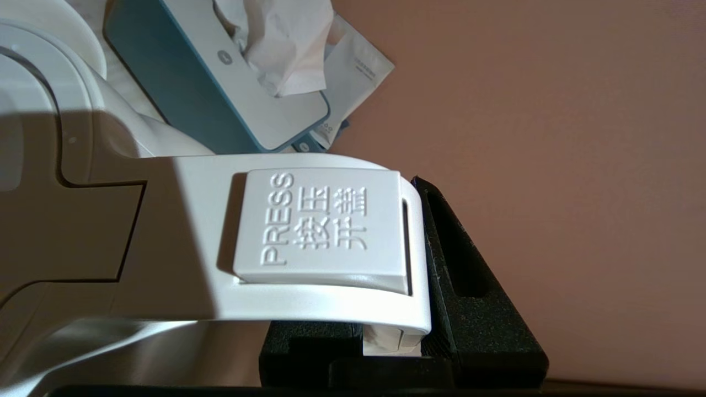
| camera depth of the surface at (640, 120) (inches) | 14.1 |
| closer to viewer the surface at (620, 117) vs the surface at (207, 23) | surface at (207, 23) |
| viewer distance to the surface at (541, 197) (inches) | 17.8 |
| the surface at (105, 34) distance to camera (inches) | 12.5 |
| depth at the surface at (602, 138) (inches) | 15.0 |
